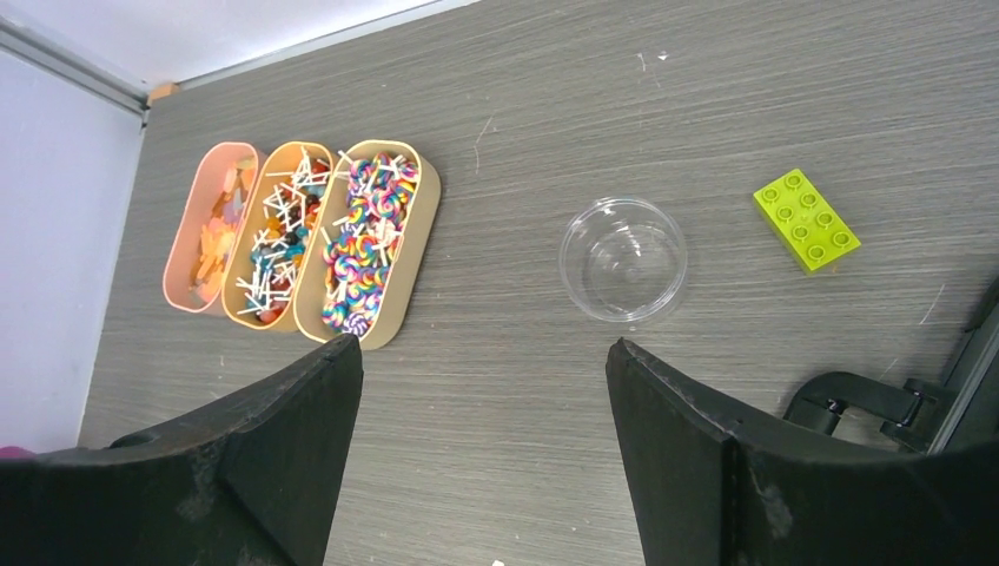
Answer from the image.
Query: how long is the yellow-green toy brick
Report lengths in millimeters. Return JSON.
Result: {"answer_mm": 63}
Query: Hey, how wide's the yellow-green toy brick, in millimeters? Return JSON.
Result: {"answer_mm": 35}
